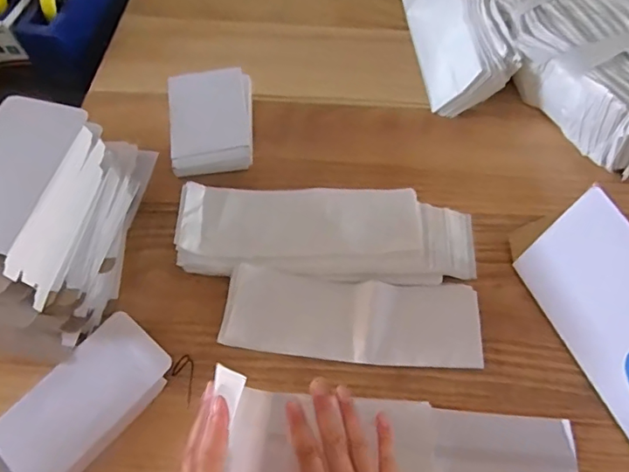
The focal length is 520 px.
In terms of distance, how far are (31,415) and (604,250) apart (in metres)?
0.532

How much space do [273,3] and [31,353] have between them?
0.576 metres

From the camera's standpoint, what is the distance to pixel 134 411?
1.583 ft

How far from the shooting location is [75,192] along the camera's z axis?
0.499m

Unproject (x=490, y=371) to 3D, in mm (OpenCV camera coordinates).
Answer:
(167, 128, 485)

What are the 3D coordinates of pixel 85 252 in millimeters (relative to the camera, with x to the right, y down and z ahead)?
(-224, 16, 509)

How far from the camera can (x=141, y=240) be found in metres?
0.584

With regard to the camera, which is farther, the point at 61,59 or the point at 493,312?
the point at 61,59

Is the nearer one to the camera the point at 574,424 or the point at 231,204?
the point at 574,424

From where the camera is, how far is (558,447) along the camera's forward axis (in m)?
0.448

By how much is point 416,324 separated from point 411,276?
0.158ft

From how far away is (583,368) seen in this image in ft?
1.574

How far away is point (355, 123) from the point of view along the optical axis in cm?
64.7

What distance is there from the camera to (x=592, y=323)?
0.461 meters

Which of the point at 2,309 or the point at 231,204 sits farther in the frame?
the point at 231,204

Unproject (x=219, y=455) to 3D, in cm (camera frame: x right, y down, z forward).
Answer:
(-6.8, 15.9, 37.4)

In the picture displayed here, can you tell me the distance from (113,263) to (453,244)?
35.7 centimetres

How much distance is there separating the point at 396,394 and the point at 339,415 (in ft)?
0.223

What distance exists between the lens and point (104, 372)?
0.486 m

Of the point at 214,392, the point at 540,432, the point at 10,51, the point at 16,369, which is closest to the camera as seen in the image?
the point at 214,392

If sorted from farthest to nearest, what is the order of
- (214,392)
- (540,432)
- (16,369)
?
(16,369), (540,432), (214,392)

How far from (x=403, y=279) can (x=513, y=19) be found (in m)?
0.348

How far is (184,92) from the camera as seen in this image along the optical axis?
58.5cm
